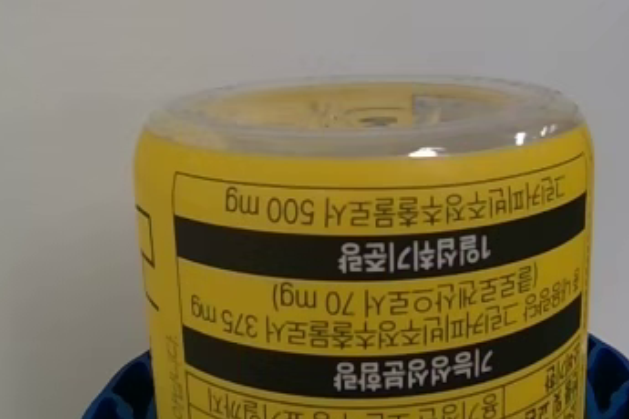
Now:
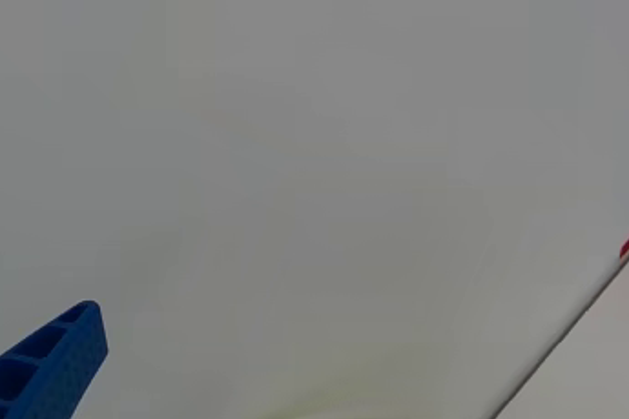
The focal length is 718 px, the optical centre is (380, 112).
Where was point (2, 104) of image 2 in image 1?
out of view
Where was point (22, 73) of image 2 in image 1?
out of view
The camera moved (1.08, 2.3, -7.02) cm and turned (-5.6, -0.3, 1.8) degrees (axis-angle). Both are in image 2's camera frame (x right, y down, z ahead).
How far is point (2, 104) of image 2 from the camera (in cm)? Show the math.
Match in image 1: out of view, so can't triangulate
Depth by eye ≈ 20.7 cm
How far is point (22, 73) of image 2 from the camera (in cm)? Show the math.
Match in image 1: out of view, so can't triangulate
Depth by eye ≈ 20.7 cm
